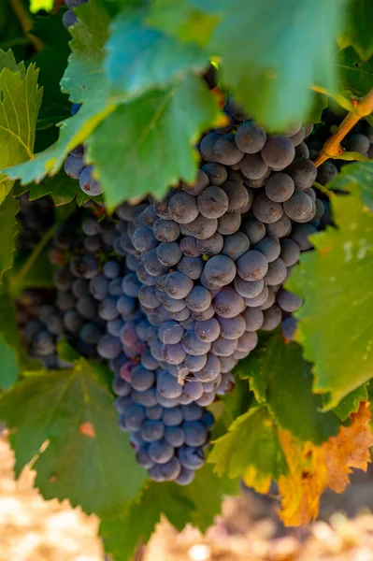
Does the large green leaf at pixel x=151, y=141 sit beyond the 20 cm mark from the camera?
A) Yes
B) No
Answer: A
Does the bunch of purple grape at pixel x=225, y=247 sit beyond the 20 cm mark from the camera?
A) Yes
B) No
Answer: A
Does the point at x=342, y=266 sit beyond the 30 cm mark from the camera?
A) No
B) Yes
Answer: B
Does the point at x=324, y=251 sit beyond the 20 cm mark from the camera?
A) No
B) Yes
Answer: B
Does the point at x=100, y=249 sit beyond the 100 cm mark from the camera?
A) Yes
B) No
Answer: B
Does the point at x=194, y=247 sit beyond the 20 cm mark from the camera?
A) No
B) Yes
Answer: B
